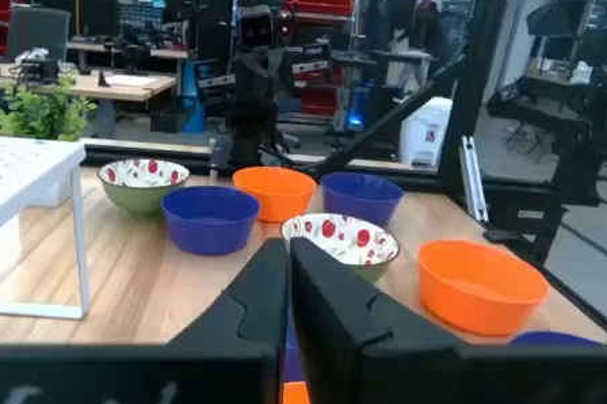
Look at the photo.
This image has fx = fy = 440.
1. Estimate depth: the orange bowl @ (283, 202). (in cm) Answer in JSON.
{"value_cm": 58.9}
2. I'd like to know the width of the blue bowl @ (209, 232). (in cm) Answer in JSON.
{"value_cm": 10.1}
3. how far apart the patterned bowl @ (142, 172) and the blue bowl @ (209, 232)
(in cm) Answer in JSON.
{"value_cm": 19.9}
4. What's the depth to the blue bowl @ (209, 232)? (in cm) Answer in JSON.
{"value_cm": 49.0}
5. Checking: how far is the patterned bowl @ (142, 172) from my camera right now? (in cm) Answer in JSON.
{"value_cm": 63.9}
